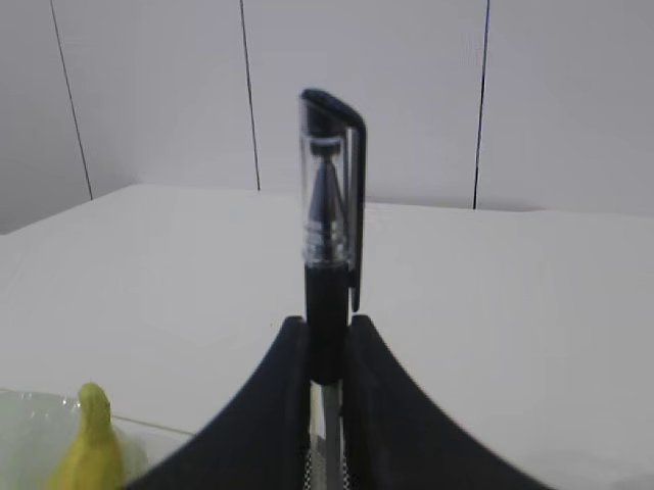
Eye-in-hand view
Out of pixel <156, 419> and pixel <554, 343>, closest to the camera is pixel <156, 419>.
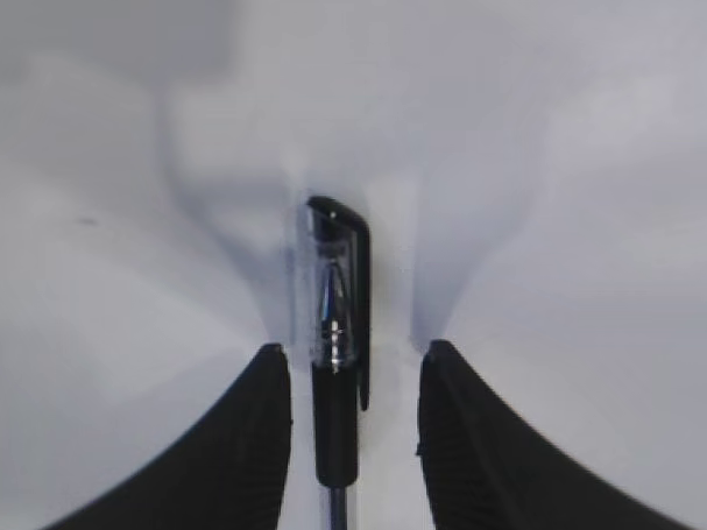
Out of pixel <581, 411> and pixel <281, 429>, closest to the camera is pixel <281, 429>.
